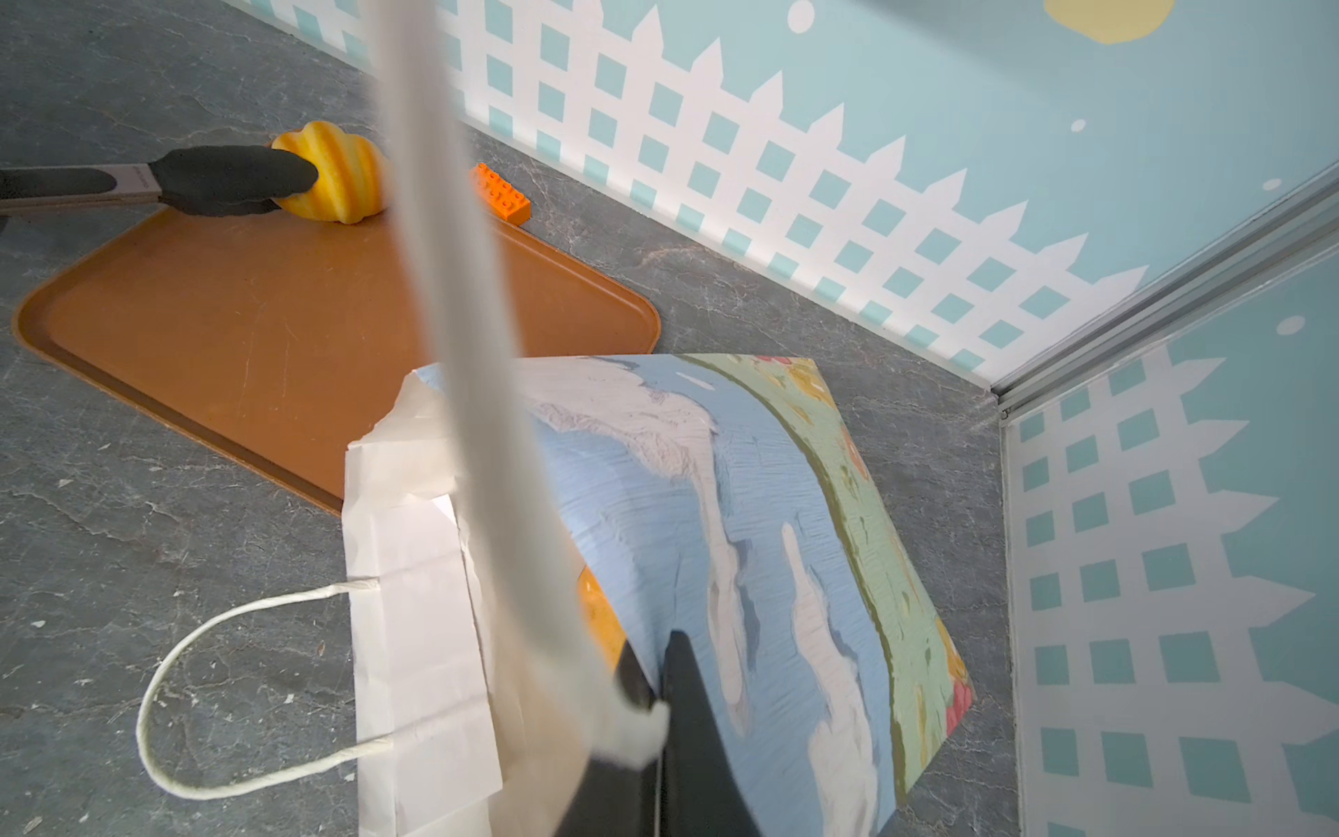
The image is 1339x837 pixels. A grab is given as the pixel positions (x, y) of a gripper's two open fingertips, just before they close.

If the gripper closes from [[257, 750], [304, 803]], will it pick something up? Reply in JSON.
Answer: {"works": false, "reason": "slips"}

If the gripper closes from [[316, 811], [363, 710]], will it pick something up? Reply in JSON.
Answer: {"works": true}

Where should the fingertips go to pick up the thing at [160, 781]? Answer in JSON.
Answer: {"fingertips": [[280, 818], [286, 735]]}

